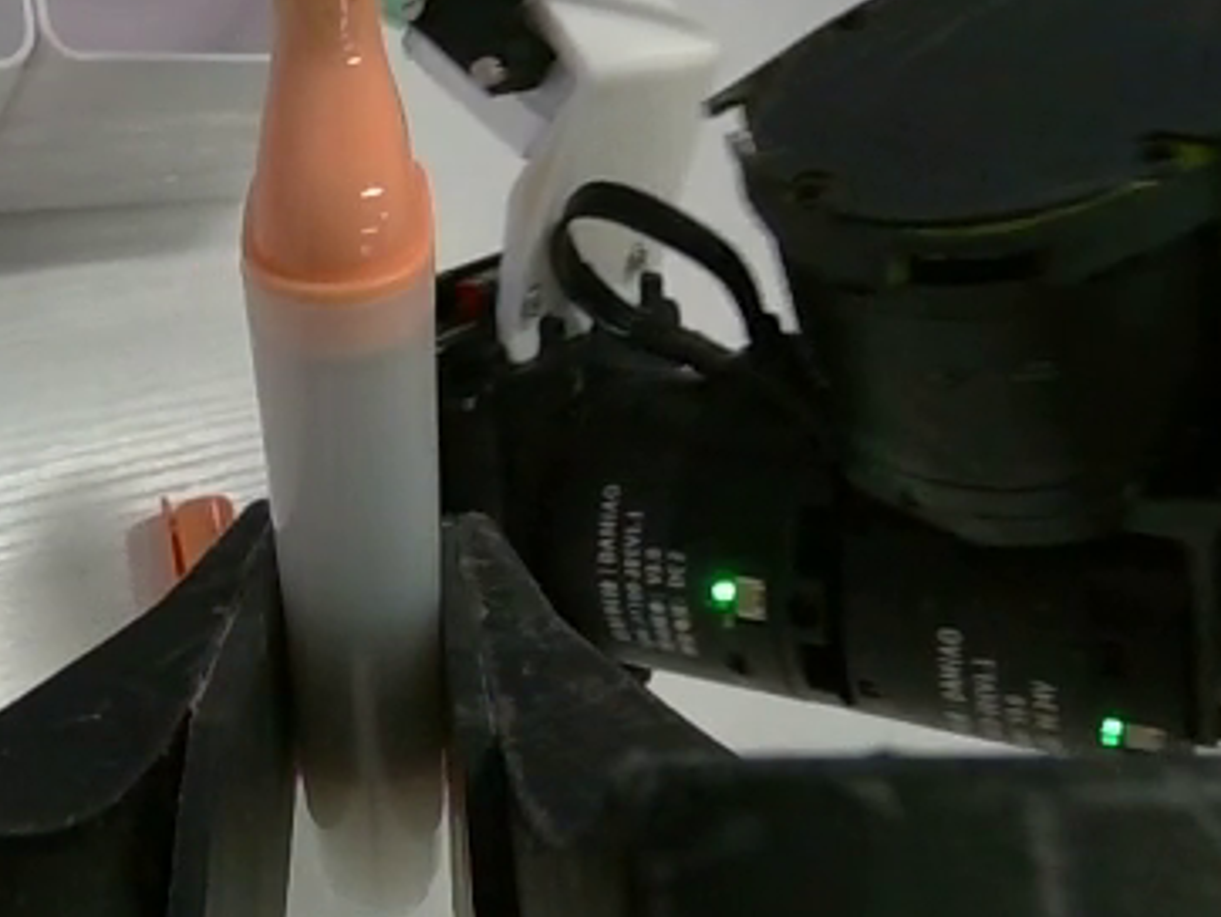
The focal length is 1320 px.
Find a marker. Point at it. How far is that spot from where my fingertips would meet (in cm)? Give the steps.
Where the fingertips would meet: at (372, 533), depth ≈ 14.9 cm
Marker: at (335, 220), depth ≈ 9.1 cm
Ahead = object depth − fingertip depth = 9.1 − 14.9 = -5.8 cm
Right of the fingertips ≈ 0.0 cm
Down from the fingertips ≈ -2.8 cm
Straight-line distance = √(ahead² + right² + down²) = √((-5.8)² + 0.0² + (-2.8)²) = 6.4 cm
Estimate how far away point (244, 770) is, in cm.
7.7
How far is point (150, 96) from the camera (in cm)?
32.6
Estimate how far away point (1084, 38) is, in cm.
15.4
